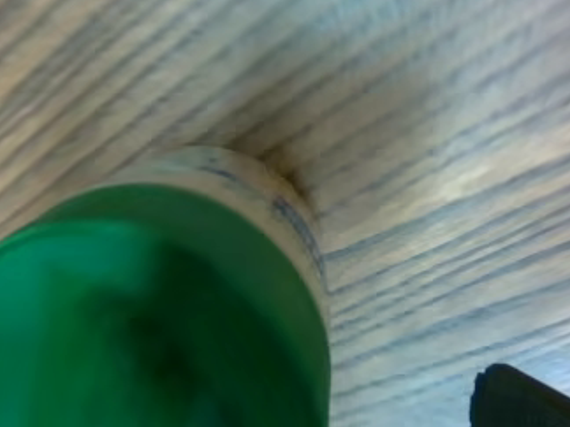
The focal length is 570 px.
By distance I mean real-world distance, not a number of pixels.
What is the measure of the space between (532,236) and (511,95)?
0.125 ft

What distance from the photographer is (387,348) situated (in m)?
0.173

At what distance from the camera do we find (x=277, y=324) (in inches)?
3.69

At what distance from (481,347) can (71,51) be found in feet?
0.472

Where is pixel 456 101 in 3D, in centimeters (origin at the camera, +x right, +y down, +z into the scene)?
(4.4, -3.0, 15.6)

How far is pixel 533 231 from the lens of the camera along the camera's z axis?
0.536ft

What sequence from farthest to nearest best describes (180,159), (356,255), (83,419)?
1. (356,255)
2. (180,159)
3. (83,419)

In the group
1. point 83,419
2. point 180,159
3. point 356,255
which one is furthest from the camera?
point 356,255

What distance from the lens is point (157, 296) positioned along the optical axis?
0.087 m

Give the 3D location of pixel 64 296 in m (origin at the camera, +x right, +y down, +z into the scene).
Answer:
(-0.034, 0.013, 0.086)

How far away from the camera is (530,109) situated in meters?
0.156

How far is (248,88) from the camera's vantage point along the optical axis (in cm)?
15.7

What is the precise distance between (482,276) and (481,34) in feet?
0.214

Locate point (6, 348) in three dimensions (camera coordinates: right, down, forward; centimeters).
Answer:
(-4.4, 2.2, 8.6)

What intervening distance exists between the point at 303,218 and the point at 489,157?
5.2 centimetres

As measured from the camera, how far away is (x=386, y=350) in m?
0.173

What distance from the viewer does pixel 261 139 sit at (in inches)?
6.30

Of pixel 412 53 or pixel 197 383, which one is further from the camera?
pixel 412 53

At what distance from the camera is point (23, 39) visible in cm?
15.6

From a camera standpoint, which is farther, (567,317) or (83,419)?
(567,317)

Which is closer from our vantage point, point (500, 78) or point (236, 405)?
point (236, 405)

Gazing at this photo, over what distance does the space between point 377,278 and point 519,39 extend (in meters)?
0.073
